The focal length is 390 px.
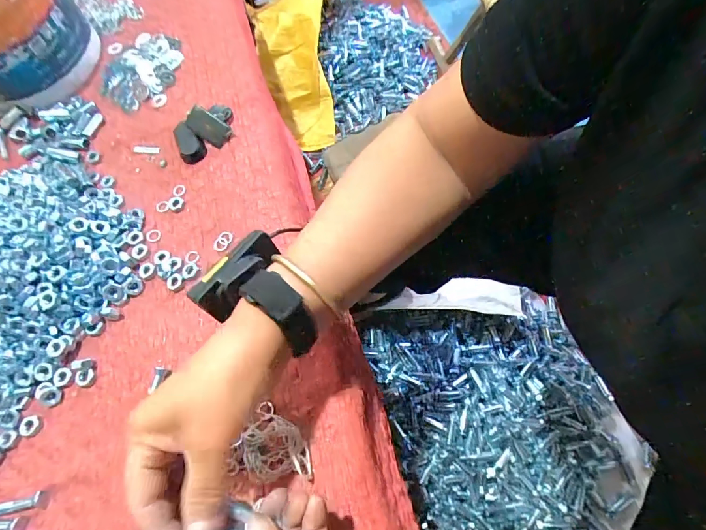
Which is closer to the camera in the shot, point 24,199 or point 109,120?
point 24,199

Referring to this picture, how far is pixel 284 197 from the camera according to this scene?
41.6 cm

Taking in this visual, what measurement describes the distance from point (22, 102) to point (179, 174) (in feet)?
0.87

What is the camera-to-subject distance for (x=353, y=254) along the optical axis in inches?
10.82

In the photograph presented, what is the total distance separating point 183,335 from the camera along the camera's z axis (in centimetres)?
36.5

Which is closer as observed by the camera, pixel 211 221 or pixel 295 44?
pixel 211 221

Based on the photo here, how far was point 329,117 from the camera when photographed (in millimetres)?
997

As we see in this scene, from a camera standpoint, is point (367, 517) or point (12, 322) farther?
point (12, 322)

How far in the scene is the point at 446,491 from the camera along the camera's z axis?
2.029ft

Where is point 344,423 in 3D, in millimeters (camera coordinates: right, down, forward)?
(-7, 129, 317)

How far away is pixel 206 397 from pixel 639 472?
72.6 centimetres

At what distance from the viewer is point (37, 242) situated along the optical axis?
1.247ft

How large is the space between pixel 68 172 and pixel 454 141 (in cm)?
44.2

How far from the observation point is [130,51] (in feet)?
1.81

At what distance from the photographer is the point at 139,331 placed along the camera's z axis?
37.5 centimetres

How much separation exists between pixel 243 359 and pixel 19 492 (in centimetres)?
26.8

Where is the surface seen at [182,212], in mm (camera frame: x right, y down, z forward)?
(-187, -58, 428)

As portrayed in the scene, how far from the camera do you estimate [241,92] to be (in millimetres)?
480

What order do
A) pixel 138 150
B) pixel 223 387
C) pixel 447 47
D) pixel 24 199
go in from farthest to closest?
pixel 447 47, pixel 138 150, pixel 24 199, pixel 223 387

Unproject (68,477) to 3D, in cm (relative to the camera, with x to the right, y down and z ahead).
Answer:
(-23.9, 17.8, 32.8)

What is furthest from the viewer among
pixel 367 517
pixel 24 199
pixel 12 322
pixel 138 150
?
pixel 138 150

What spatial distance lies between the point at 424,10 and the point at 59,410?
4.228ft

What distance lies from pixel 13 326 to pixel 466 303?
0.63m
